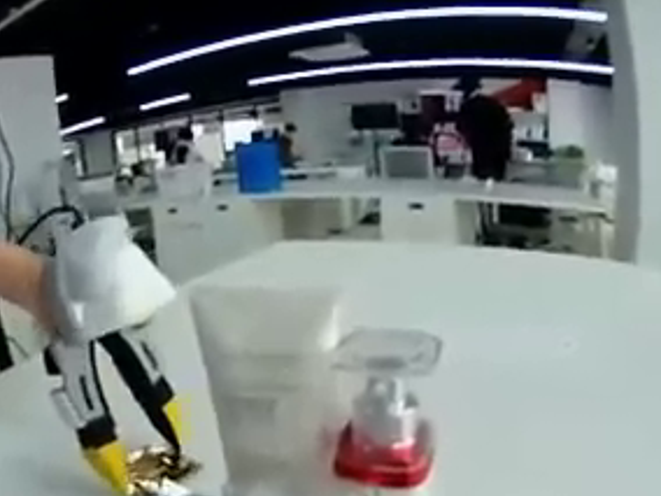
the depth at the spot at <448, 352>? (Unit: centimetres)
55.8 cm.

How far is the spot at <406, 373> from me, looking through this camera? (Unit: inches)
6.6 in.

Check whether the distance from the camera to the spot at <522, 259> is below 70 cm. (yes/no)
No.

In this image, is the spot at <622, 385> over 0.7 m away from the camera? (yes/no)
No.

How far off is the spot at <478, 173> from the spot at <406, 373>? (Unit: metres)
3.880 m.

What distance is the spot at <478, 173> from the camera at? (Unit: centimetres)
380.7 cm.

